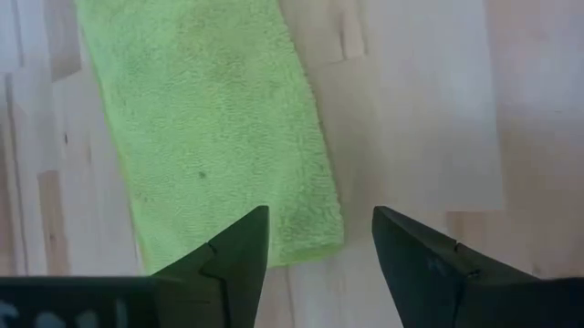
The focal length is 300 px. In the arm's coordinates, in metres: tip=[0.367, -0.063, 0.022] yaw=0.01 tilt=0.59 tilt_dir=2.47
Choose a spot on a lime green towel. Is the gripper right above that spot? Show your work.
Lime green towel: pixel (207, 96)
Going straight down, the gripper lands at: (348, 206)
Gap right in the picture ≈ -0.080 m
Gap up in the picture ≈ 0.058 m
Picture right, in the arm's axes = (cos(yaw), sin(yaw)) = (cos(0.01), sin(0.01)) = (1.000, 0.010)
Picture up, in the arm's axes = (-sin(yaw), cos(yaw)) = (-0.010, 1.000)
Move = gap right × picture right + gap up × picture up = -0.080 × (1.000, 0.010) + 0.058 × (-0.010, 1.000) = (-0.081, 0.057) m
New position = tip + move = (0.367, -0.063) + (-0.081, 0.057) = (0.286, -0.006) m
Distance to move = √((-0.081)² + 0.057²) = 0.099 m
Lined up (within 0.02 m)? 0.099 ≥ 0.02, so no
